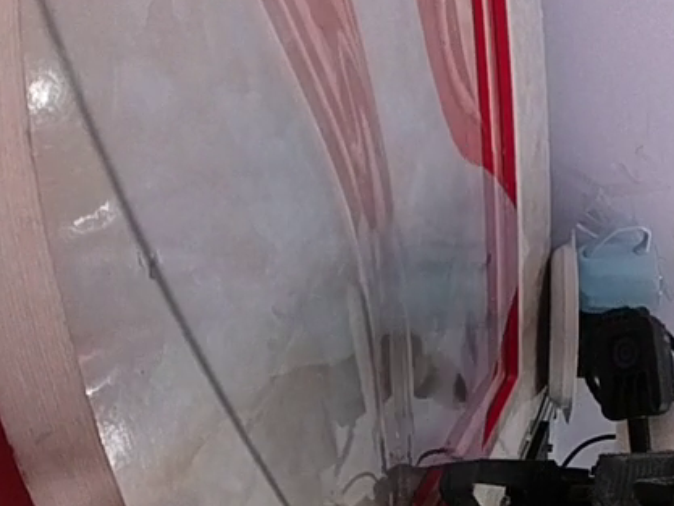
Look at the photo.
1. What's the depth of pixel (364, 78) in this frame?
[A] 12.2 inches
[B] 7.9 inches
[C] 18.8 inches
B
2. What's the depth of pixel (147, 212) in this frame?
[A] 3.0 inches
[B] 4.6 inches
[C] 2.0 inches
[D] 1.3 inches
B
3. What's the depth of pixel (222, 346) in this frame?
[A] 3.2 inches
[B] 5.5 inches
B
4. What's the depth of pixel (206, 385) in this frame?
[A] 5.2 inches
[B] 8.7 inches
A
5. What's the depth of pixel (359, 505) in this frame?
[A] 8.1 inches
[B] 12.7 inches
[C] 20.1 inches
A
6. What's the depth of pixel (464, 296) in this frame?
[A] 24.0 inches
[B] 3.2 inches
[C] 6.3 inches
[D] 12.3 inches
D
